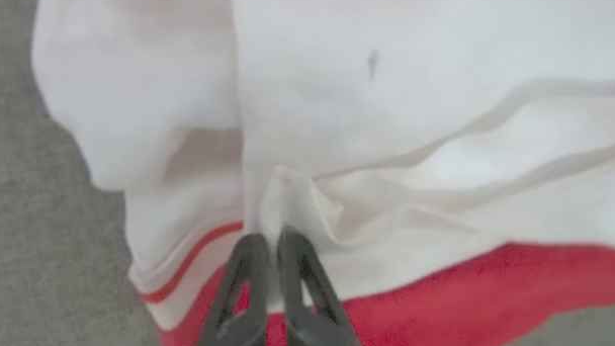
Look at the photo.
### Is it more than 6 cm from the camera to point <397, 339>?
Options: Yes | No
Yes

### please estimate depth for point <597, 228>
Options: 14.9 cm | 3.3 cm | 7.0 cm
14.9 cm

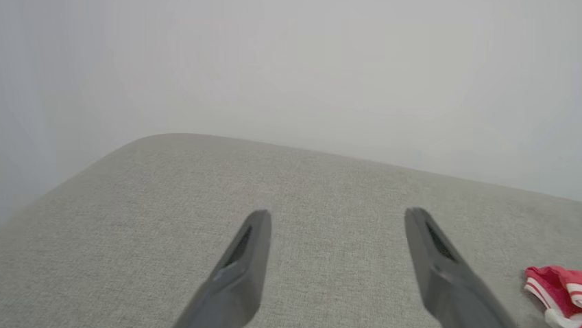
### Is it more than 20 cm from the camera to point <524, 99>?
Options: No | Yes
Yes

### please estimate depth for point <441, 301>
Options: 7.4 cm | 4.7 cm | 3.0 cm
7.4 cm

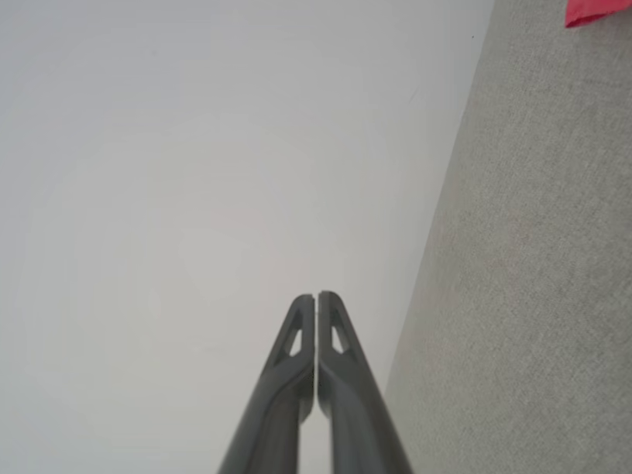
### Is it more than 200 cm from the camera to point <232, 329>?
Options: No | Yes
No

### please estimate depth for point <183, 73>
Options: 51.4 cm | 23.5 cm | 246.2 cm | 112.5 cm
51.4 cm

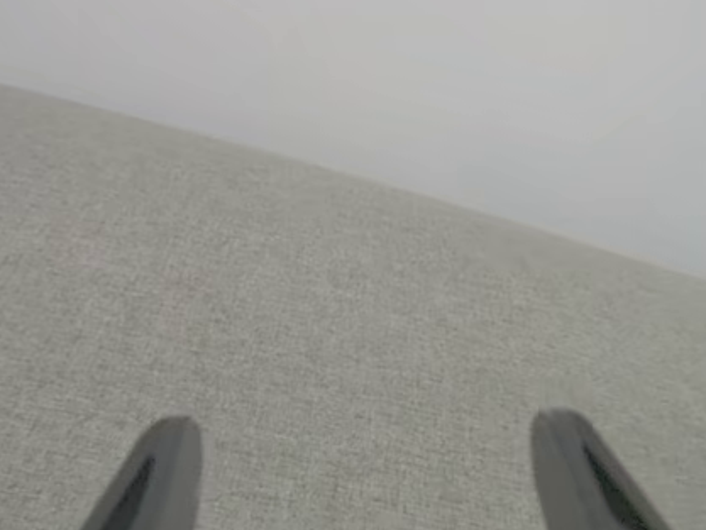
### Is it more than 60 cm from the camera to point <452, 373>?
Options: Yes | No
No

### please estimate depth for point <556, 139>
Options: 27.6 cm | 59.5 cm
59.5 cm

